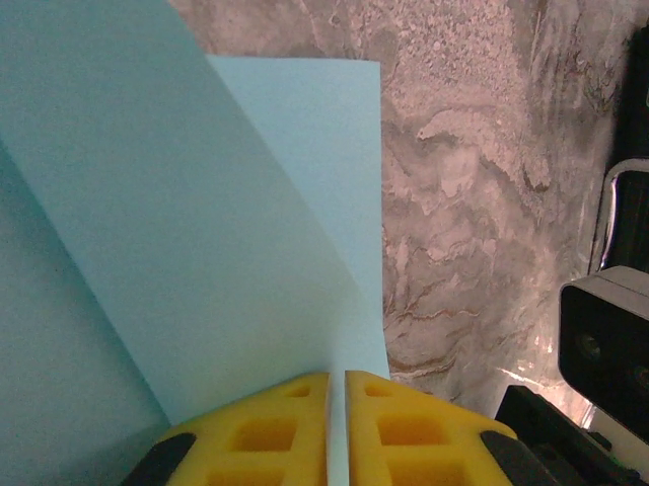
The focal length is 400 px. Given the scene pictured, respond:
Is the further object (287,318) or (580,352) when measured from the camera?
(580,352)

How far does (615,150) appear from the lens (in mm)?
277

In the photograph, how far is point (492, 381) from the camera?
0.610 feet

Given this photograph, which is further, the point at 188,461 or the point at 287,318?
the point at 287,318

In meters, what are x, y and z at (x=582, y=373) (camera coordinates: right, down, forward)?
(0.086, 0.044, 0.134)

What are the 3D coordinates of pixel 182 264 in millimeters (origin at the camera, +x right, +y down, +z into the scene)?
(-23, 3, 63)

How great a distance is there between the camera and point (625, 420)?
122 mm

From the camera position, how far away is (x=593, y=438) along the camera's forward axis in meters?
0.147

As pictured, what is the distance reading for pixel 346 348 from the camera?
0.317 feet

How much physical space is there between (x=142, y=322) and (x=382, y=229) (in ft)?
0.203

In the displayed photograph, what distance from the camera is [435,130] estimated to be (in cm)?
11.2

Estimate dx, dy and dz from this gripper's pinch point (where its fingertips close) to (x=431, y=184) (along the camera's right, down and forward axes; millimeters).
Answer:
(28, -52, 23)

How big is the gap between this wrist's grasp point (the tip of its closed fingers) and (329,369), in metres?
0.006

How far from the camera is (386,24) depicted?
0.295 ft

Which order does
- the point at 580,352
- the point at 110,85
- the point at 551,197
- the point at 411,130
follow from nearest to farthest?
the point at 110,85
the point at 411,130
the point at 580,352
the point at 551,197

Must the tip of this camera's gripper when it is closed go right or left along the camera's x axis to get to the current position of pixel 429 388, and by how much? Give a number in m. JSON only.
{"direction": "right", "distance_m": 0.034}

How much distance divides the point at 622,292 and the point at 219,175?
12.3 centimetres

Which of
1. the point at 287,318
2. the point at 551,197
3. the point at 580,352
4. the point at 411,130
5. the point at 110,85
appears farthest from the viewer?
the point at 551,197

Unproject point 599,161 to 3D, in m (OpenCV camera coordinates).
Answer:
(0.177, -0.054, 0.258)

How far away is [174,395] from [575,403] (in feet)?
1.305

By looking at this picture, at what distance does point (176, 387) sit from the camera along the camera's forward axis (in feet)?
0.218

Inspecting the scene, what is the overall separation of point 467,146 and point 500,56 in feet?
0.114

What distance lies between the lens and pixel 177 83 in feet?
0.188

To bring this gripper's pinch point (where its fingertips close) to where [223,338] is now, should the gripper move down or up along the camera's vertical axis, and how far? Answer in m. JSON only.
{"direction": "up", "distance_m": 0.018}

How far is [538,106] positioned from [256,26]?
14.2 centimetres

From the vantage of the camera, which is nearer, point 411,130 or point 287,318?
point 287,318

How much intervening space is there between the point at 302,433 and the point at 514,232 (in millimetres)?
141
